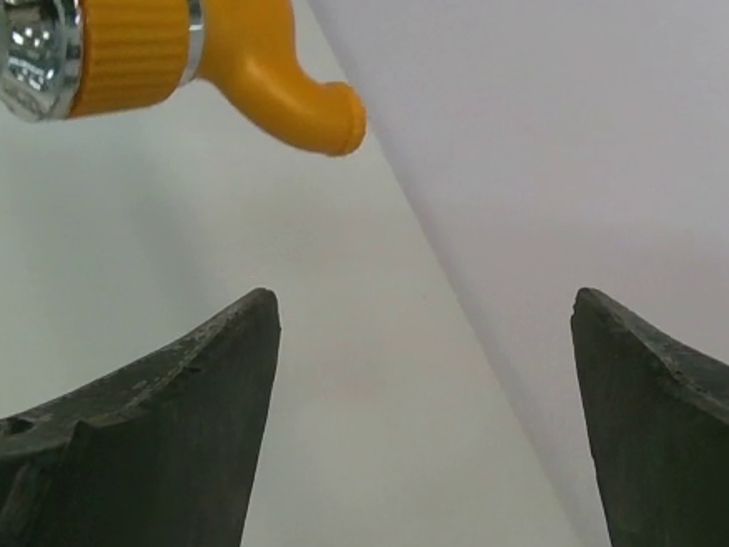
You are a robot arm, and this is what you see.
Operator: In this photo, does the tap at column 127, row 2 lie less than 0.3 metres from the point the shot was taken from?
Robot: yes
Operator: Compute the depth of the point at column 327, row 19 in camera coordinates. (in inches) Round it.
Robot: Its depth is about 36 inches.
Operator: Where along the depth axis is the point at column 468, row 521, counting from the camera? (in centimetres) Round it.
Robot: Maybe 60 centimetres.
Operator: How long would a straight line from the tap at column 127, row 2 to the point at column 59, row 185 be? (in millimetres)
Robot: That's roughly 389 millimetres.
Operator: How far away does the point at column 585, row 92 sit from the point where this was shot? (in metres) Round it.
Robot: Roughly 0.70 metres.
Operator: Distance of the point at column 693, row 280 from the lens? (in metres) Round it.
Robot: Approximately 0.64 metres.
